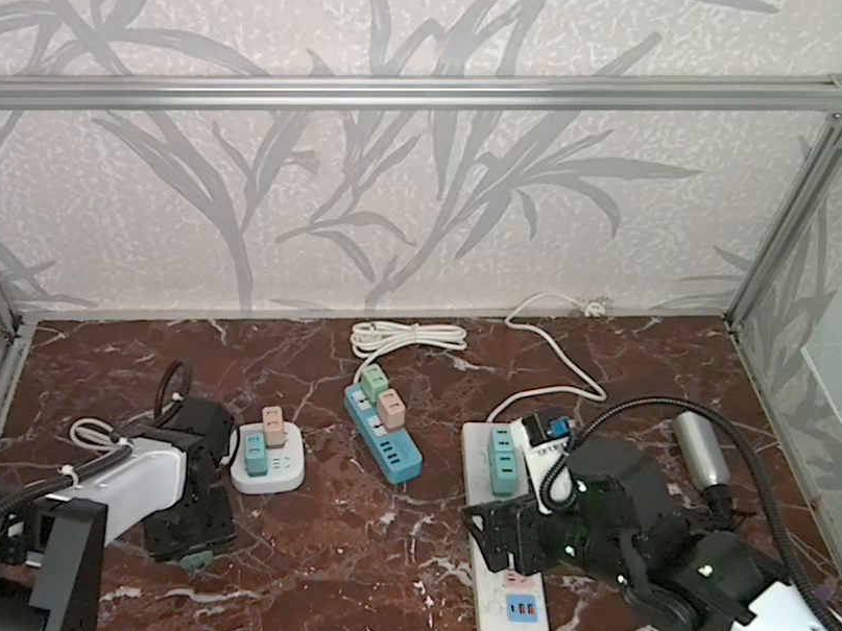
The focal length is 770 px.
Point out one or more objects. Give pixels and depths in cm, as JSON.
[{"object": "pink plug adapter", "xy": [391, 408], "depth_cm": 103.8}, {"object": "blue power strip", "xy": [392, 453], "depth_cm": 104.8}, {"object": "green plug adapter", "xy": [375, 382], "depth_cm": 107.0}]
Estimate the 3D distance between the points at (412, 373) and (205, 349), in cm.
33.0
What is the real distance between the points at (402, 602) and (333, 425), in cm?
28.7
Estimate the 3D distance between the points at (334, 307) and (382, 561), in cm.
47.3
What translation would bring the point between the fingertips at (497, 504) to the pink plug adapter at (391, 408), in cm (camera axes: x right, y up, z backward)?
-9.5, 9.4, -23.3
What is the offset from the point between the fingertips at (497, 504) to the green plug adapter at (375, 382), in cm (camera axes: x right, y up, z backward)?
-11.6, 12.9, -26.5
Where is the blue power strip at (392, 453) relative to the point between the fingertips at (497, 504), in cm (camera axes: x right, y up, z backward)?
-9.3, 3.2, -24.3
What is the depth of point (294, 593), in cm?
94.7
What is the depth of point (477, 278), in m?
1.249
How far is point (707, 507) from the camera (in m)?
1.014
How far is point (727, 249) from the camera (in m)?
1.199
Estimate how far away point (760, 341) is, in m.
1.257
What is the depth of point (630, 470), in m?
0.583
